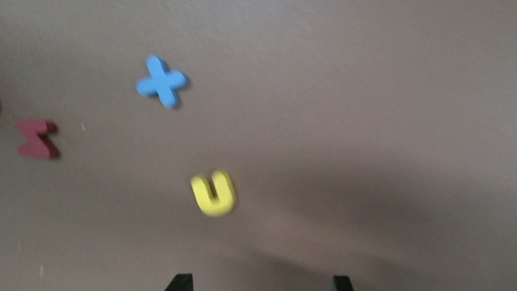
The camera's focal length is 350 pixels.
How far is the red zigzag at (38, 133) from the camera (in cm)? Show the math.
True size ~ 2.4 cm
Opposite edges: (38, 120), (38, 157)
Size in the image = 157 - 120 = 37 px
Distance from the camera = focal length * true size / size in the image = 350 * 2.4 / 37 = 22.7 cm
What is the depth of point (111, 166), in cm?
22.6
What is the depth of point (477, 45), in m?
0.198
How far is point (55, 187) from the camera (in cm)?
23.1
